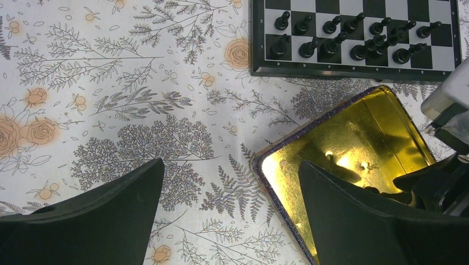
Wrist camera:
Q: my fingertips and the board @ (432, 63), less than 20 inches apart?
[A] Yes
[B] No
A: [A] Yes
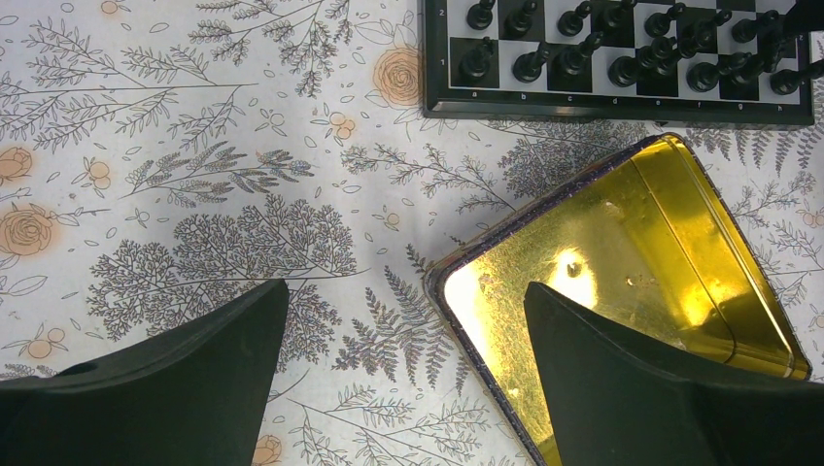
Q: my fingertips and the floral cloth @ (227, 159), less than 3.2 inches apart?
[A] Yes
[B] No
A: [B] No
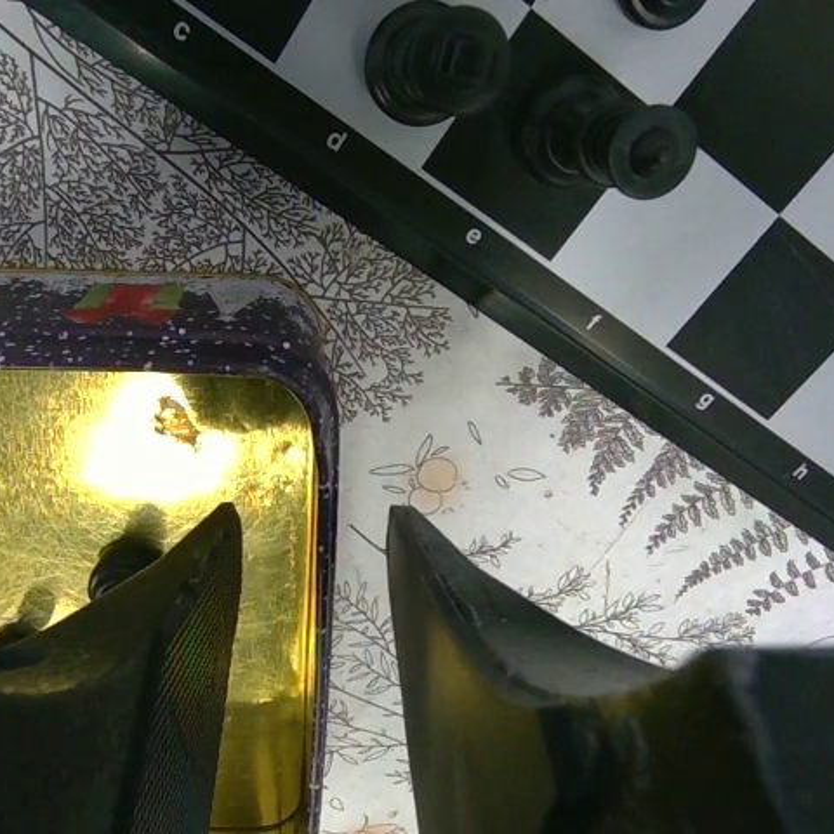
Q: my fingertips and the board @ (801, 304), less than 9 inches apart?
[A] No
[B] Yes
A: [B] Yes
